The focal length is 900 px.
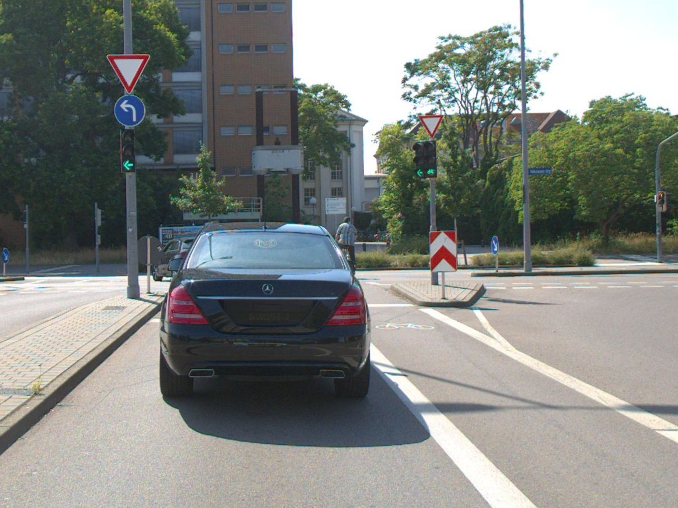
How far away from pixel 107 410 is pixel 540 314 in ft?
32.2

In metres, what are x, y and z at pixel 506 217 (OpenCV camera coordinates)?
(11.56, -2.39, 63.64)

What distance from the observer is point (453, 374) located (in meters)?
9.56

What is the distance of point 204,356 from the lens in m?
6.92

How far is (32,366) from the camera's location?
8785 mm

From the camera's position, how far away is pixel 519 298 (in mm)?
18825

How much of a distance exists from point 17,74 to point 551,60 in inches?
1636

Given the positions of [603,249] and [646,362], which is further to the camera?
[603,249]

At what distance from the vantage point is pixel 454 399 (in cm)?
814

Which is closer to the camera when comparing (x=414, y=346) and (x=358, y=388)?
(x=358, y=388)

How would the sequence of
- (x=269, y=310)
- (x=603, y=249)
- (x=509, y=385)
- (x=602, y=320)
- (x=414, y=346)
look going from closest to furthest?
(x=269, y=310), (x=509, y=385), (x=414, y=346), (x=602, y=320), (x=603, y=249)

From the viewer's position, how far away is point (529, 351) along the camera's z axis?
11.3 m

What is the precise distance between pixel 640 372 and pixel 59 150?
53.2 m

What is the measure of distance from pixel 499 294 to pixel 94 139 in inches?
2073

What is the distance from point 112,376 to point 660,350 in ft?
22.1

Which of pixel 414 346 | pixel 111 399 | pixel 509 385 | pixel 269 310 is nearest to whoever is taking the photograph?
pixel 269 310

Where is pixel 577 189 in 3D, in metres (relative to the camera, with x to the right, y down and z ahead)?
(12.57, -3.26, 48.89)

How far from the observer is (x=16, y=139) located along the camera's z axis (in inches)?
2076

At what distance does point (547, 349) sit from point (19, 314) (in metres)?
9.36

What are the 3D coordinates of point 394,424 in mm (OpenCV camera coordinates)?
(429, 1259, 7126)

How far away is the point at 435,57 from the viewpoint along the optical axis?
70688mm

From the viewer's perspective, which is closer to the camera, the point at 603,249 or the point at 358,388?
the point at 358,388

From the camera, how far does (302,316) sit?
279 inches
